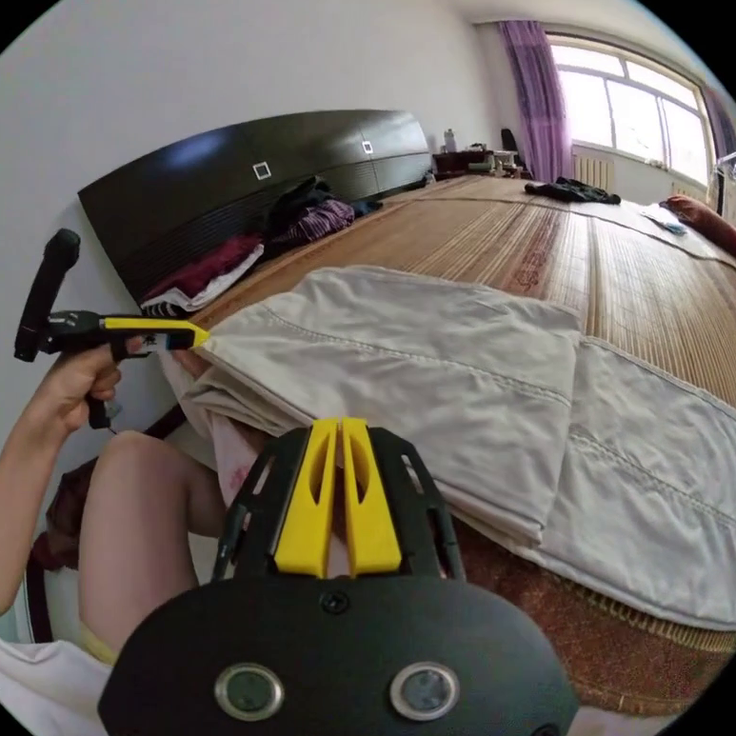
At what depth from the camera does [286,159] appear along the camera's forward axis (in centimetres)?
107.8

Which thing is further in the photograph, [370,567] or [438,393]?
[438,393]

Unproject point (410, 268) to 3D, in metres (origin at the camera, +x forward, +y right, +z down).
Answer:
(0.543, 0.092, -0.209)

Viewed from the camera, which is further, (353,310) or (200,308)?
(200,308)

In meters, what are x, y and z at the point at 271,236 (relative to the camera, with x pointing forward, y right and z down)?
(0.958, -0.370, -0.531)

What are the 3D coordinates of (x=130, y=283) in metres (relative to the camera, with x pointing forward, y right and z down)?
(0.794, -0.950, -0.372)

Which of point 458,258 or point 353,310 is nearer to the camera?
point 353,310

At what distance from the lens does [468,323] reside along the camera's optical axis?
1.006 ft

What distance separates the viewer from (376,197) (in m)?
1.526

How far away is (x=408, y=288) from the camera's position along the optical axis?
15.40 inches

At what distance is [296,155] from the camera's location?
1108mm

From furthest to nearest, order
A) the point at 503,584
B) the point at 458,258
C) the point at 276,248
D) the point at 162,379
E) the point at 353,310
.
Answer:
1. the point at 162,379
2. the point at 276,248
3. the point at 458,258
4. the point at 353,310
5. the point at 503,584

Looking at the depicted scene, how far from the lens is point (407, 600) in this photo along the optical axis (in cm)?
4.1

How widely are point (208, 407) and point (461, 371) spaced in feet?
1.119

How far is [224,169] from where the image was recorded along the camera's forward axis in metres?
0.904

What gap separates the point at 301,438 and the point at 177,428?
159.6cm

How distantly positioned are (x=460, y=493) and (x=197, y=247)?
1267 mm

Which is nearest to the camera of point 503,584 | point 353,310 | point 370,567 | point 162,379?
point 370,567

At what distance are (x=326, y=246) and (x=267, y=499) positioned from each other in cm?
83.1

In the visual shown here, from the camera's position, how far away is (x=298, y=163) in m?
1.129

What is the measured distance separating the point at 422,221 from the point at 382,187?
3.353 ft

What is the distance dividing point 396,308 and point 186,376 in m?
0.432

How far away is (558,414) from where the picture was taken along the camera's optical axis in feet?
0.658
